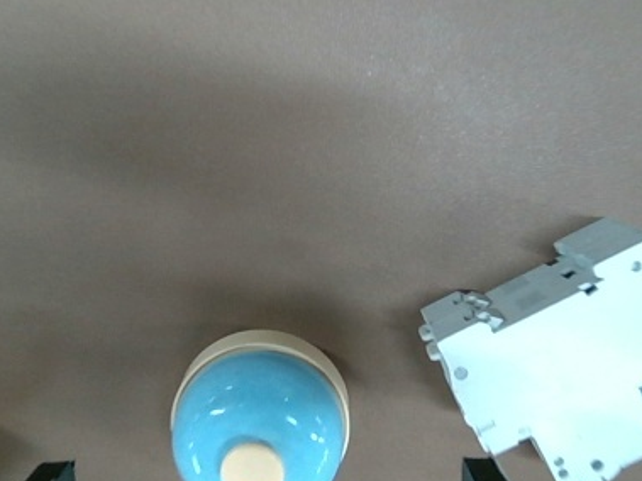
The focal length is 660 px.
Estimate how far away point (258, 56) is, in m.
0.22
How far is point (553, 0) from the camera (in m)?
0.21
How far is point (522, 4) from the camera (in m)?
0.21
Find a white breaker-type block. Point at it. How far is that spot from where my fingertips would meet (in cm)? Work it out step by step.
Where the fingertips would meet: pixel (268, 471), depth ≈ 16.4 cm
White breaker-type block: pixel (558, 358), depth ≈ 20.0 cm
Forward = object depth - fingertip depth = 20.0 - 16.4 = 3.6 cm
Right of the fingertips ≈ 8.6 cm
Down from the fingertips ≈ -2.1 cm
Distance = sqrt(forward^2 + right^2 + down^2) = sqrt(3.6^2 + 8.6^2 + (-2.1)^2) = 9.6 cm
